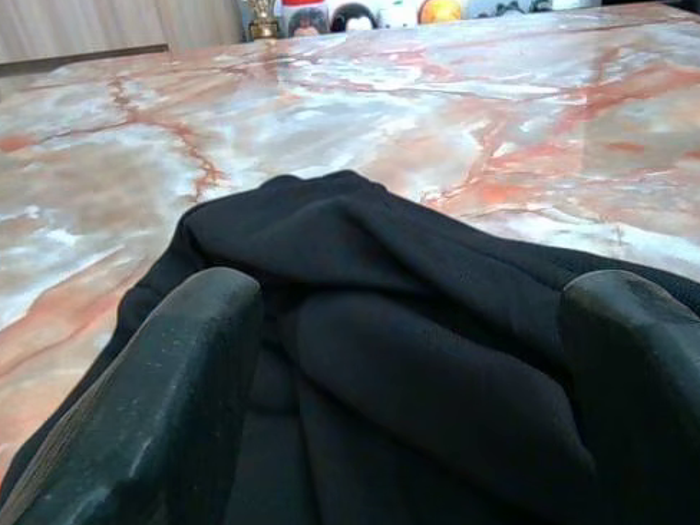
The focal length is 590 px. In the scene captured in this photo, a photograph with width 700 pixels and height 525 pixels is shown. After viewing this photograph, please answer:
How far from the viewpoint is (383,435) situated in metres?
0.16

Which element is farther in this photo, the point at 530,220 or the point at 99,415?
the point at 530,220

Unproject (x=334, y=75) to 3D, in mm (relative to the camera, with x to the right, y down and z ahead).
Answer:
(-16, -199, 622)

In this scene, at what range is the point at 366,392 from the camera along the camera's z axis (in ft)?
0.54

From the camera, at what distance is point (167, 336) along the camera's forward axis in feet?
0.24

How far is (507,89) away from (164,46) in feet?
1.96

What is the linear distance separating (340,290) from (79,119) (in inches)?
20.08

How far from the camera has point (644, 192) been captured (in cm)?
32.4

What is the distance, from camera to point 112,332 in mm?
274

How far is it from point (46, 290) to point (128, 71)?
1.731 feet

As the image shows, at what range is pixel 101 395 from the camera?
0.07 m

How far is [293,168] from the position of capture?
1.358 feet

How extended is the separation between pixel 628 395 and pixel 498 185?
11.33 inches

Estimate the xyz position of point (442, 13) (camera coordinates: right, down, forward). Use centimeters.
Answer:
(20.7, -55.7, 129.4)

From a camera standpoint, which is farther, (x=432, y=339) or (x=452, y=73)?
(x=452, y=73)

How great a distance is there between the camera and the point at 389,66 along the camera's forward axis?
0.63 meters

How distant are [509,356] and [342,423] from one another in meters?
0.05

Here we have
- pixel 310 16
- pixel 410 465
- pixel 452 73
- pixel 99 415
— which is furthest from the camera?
pixel 310 16

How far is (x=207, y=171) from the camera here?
0.43 m

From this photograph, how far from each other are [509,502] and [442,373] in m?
0.04

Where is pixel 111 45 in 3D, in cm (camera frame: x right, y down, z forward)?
(-36.2, -33.0, 89.7)

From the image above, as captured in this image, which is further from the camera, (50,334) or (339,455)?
(50,334)

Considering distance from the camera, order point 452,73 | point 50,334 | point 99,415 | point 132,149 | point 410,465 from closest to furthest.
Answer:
1. point 99,415
2. point 410,465
3. point 50,334
4. point 132,149
5. point 452,73
